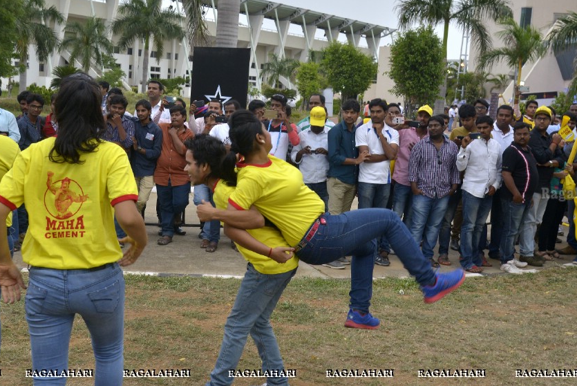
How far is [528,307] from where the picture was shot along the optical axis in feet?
22.4

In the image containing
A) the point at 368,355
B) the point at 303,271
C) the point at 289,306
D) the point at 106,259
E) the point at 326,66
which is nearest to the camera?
the point at 106,259

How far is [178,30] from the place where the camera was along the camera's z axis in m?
48.6

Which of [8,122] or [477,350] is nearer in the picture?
[477,350]

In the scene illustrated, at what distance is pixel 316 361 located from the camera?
5.03 metres

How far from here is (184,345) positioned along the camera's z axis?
523cm

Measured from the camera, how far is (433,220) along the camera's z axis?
8.20 metres

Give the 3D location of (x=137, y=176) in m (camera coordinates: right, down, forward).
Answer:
(-2.02, -0.23, 8.82)

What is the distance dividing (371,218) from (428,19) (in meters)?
25.1

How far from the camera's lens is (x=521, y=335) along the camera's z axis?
582 centimetres

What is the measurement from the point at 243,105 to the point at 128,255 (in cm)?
720

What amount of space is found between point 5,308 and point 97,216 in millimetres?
3343

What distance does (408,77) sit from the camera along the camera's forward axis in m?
32.6

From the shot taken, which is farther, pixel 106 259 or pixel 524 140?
pixel 524 140

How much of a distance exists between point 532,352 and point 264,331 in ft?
8.13

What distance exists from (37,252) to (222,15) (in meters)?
11.5

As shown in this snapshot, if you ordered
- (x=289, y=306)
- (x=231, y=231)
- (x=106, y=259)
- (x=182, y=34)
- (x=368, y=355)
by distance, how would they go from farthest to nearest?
(x=182, y=34)
(x=289, y=306)
(x=368, y=355)
(x=231, y=231)
(x=106, y=259)

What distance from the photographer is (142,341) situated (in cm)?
524

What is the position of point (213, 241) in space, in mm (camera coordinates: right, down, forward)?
(-984, 627, 8638)

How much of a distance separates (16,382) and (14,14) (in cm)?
2684

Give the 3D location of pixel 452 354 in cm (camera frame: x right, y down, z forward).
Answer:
(131, 128, 524)

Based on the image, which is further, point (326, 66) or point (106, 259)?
point (326, 66)

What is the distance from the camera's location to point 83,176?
10.1ft
